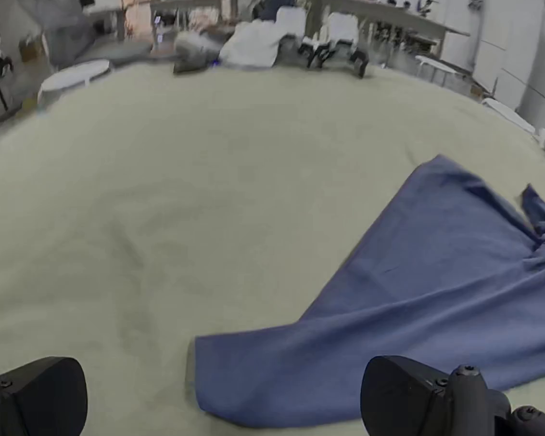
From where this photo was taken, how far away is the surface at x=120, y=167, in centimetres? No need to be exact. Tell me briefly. Around 30 cm.
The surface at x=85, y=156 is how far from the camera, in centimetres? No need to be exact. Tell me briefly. It's about 31 cm away.
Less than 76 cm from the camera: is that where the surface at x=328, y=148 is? Yep
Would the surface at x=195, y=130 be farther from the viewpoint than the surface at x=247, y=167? Yep
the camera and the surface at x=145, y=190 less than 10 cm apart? Nope
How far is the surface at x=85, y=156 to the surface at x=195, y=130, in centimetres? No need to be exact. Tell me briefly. approx 17 cm
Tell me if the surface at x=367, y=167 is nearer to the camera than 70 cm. Yep
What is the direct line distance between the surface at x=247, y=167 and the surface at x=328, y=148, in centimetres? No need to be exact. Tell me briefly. Roughly 13 cm.
